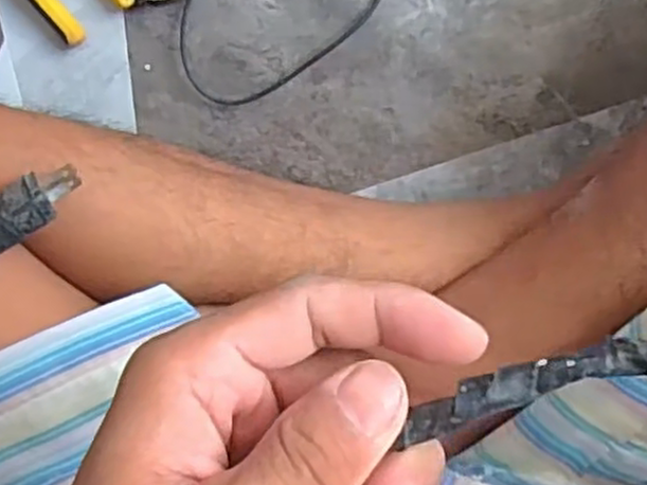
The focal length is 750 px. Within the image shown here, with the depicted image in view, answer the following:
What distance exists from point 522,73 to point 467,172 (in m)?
0.07

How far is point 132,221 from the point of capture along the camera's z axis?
1.171 ft

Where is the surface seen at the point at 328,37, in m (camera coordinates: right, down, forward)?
(0.003, -0.121, 0.440)

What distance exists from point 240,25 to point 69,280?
18.4 cm

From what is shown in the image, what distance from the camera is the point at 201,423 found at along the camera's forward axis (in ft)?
0.60

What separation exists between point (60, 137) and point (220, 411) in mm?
217

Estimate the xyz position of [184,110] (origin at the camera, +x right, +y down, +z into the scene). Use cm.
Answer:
(-8.5, -8.0, 44.9)

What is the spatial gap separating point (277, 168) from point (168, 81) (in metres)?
0.09

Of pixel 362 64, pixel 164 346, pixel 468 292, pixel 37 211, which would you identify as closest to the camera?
pixel 164 346

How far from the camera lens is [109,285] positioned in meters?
0.37

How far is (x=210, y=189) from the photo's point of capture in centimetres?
37.1

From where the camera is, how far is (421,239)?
1.340 ft

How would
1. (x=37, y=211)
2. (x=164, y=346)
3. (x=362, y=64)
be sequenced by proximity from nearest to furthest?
(x=164, y=346)
(x=37, y=211)
(x=362, y=64)

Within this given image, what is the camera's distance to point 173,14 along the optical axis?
17.17 inches

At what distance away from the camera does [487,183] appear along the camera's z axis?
18.06 inches

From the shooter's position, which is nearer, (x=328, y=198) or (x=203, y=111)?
(x=328, y=198)

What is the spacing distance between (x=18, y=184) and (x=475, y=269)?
23.1 cm

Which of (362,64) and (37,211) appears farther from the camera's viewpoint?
(362,64)

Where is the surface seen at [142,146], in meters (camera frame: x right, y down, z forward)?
(-0.095, -0.050, 0.384)

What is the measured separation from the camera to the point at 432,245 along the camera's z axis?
0.41m

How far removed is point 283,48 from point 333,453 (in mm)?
310

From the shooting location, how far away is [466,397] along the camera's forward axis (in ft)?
0.61

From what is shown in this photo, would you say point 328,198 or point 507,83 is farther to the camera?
point 507,83
